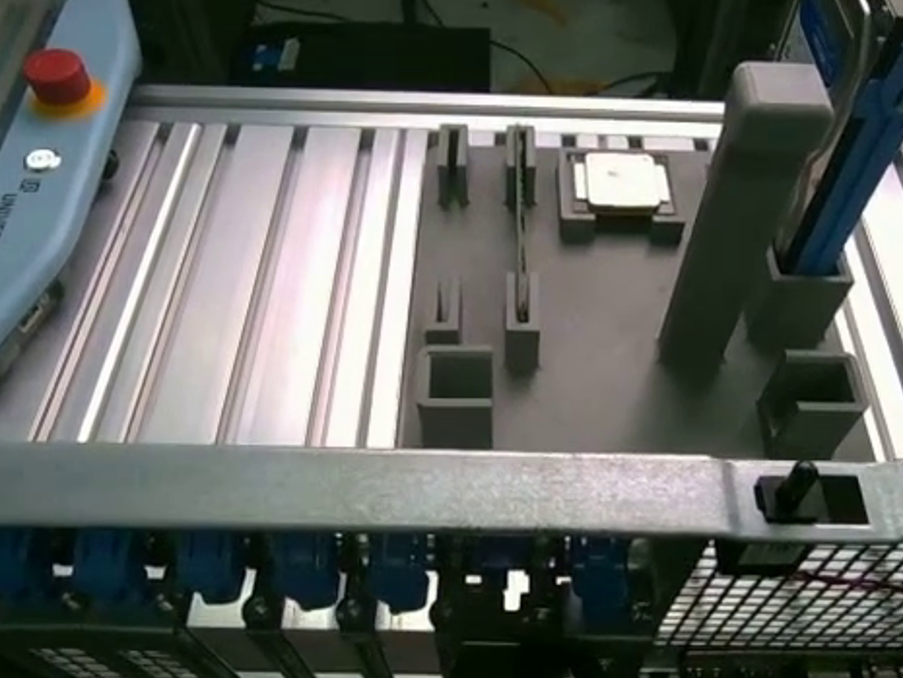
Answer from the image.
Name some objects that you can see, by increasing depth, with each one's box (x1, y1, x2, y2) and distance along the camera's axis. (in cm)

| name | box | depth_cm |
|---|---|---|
| blue plastic clamp | [72, 530, 148, 606] | 15.5 |
| blue plastic clamp | [266, 532, 340, 610] | 15.6 |
| blue plastic clamp | [175, 530, 247, 604] | 15.6 |
| blue plastic clamp | [569, 536, 629, 629] | 15.8 |
| blue plastic clamp | [367, 534, 429, 612] | 15.8 |
| silver CPU chip | [573, 152, 670, 214] | 40.5 |

